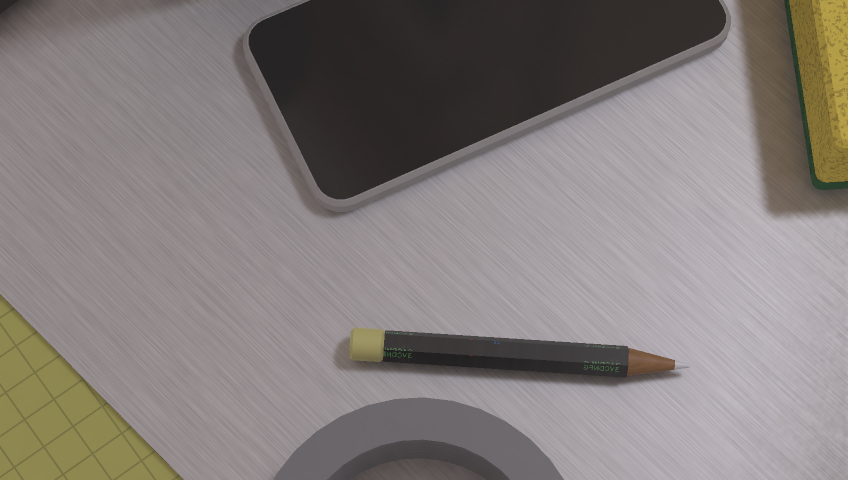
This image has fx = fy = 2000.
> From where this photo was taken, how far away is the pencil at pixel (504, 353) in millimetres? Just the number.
646
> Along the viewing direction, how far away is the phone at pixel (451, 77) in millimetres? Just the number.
681
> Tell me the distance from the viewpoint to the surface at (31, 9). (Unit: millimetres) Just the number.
698
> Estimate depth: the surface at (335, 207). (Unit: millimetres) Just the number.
667
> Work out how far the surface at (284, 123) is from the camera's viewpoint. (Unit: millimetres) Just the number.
675
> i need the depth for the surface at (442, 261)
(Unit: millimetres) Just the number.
667
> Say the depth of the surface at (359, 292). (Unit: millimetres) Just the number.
663
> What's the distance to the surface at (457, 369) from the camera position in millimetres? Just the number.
654
